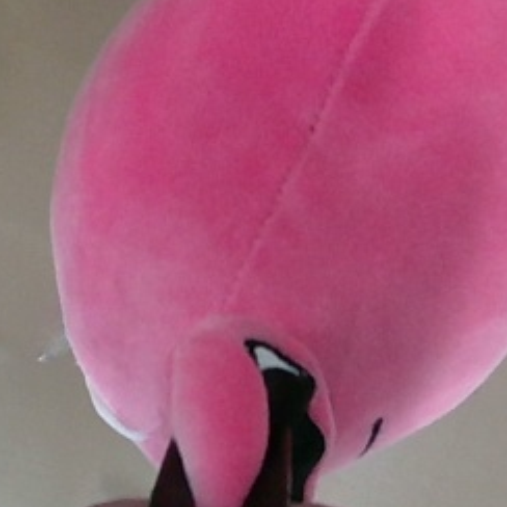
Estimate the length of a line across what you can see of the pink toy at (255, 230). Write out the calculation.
Actual span ≈ 11.1 cm
Endpoints: (84, 89), (462, 399)
Apparent span = √((462 − 84)² + (399 − 89)²) = 489 px
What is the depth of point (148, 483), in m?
1.06
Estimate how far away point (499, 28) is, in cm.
17.4
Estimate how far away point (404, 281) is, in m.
0.16
